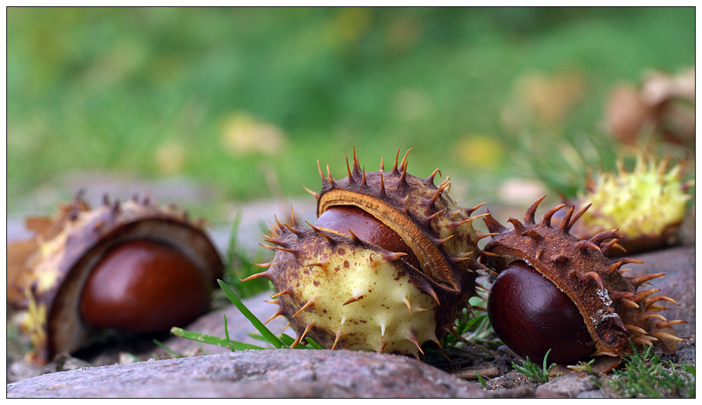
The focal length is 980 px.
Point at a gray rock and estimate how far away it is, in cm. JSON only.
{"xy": [256, 377], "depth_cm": 20.9}
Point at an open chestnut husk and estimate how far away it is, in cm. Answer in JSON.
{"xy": [376, 263], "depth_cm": 22.0}
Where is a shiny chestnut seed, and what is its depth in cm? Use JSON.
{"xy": [143, 289], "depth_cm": 28.5}
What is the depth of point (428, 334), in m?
0.229
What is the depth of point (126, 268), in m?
0.286
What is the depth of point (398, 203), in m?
0.225
